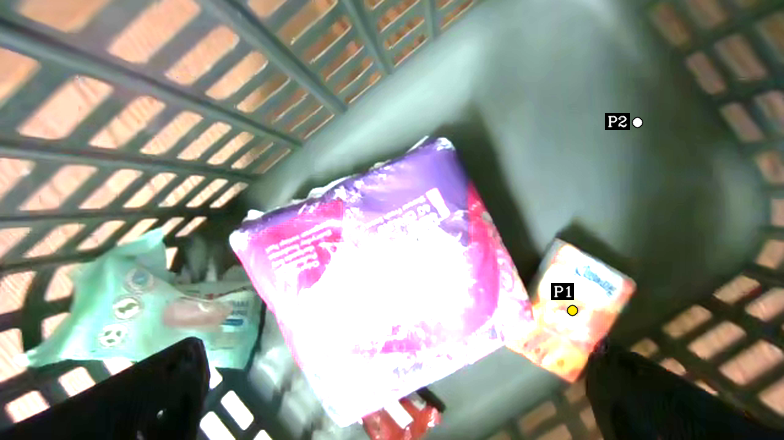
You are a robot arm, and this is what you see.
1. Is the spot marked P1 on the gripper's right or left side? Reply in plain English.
Looks like right.
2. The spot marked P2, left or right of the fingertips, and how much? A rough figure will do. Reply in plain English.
Close to 15 centimetres right.
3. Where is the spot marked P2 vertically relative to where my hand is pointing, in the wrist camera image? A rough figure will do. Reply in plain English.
About 2 centimetres up.
